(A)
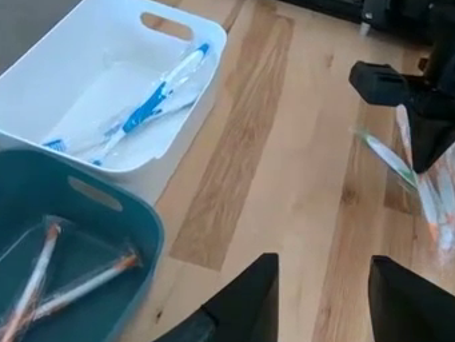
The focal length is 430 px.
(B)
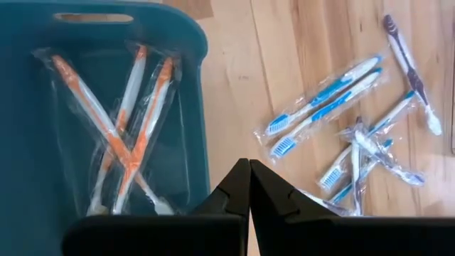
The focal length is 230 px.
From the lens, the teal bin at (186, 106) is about 23 cm away.
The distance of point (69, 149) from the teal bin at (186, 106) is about 11 cm.
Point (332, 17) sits 27 cm from the camera.
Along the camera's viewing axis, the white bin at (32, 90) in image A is 40 cm out.
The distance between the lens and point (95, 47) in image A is 46 cm.
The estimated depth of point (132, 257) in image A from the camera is 35 cm.
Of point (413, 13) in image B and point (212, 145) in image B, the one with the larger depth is point (413, 13) in image B.
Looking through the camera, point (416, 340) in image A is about 7 cm away.
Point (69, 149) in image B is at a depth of 21 cm.
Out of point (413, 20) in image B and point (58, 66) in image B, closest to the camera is point (58, 66) in image B.
